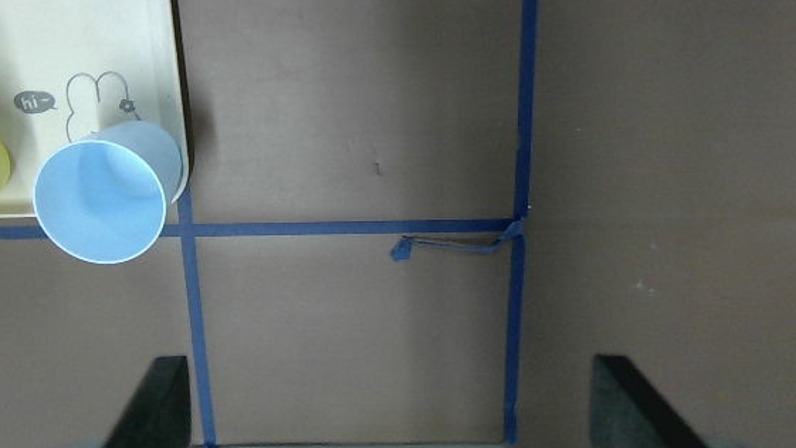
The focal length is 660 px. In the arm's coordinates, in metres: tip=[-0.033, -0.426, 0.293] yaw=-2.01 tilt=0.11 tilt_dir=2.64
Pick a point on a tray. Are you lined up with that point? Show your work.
Tray: pixel (44, 47)
Where the gripper would land: (368, 117)
Gap right in the picture ≈ -0.216 m
Gap up in the picture ≈ 0.053 m
Picture right, in the arm's axes = (cos(yaw), sin(yaw)) = (cos(-2.01), sin(-2.01)) = (-0.425, -0.905)
Picture up, in the arm's axes = (-sin(yaw), cos(yaw)) = (0.905, -0.425)
Move = gap right * picture right + gap up * picture up = -0.216 * (-0.425, -0.905) + 0.053 * (0.905, -0.425) = (0.140, 0.173) m
New position = tip + move = (-0.033, -0.426) + (0.140, 0.173) = (0.107, -0.253) m
Length of the move = sqrt(0.140^2 + 0.173^2) = 0.223 m
Lined up (within 0.02 m)? 0.223 >= 0.02, so no
